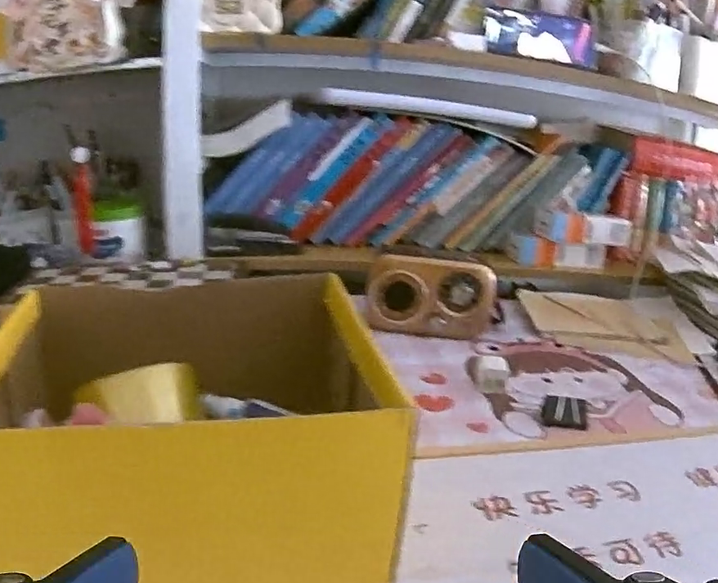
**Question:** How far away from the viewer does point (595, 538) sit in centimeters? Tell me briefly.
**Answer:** I'd estimate 36.3 cm.

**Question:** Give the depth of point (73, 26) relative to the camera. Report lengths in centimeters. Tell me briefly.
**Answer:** Roughly 63.0 cm from the viewpoint.

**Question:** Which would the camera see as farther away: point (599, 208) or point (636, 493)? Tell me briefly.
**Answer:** Point (599, 208) is the farther one.

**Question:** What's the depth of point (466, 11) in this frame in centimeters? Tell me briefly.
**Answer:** That's 79.0 cm.

